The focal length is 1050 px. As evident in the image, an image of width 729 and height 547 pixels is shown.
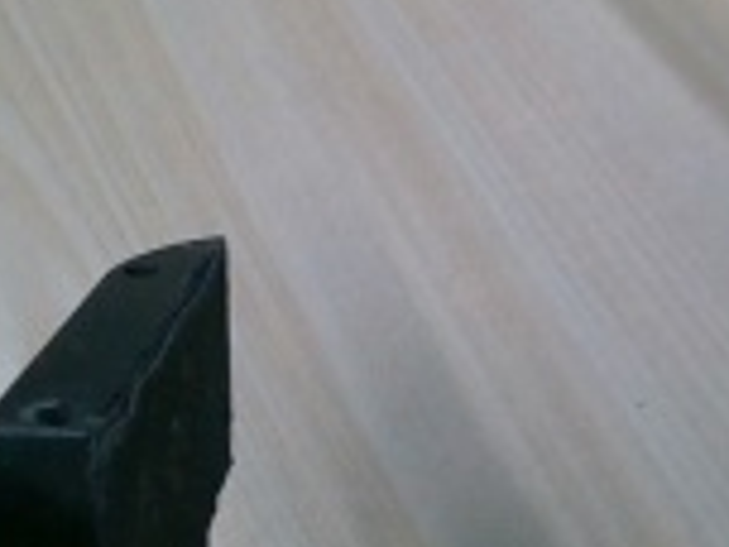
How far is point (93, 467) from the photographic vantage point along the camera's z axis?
2.67 inches

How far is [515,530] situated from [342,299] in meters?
0.043

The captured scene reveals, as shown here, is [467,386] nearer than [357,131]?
Yes

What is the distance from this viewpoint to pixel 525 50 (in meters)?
0.177

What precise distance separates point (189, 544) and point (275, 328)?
0.247 feet

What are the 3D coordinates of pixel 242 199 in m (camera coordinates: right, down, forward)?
(-0.020, -0.012, 0.171)

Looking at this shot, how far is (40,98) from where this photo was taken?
0.187 metres

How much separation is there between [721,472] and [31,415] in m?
0.100

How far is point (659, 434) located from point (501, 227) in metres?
0.040

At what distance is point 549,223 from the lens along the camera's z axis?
161 mm

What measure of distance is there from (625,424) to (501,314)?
0.080 feet

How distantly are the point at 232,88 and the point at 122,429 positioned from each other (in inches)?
4.69

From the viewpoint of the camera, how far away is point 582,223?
16.0 centimetres

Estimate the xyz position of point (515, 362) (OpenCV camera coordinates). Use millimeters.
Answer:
(22, 13, 151)

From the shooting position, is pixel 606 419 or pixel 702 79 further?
pixel 702 79

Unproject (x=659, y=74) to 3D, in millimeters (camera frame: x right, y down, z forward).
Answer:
(49, -33, 171)

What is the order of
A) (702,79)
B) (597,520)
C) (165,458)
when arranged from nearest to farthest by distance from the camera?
(165,458), (597,520), (702,79)

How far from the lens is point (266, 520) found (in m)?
0.146

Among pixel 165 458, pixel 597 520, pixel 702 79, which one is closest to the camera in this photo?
pixel 165 458

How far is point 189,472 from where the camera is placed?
85mm

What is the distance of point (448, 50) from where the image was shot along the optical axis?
0.180 metres

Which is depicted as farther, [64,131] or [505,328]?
[64,131]

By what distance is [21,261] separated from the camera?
171mm
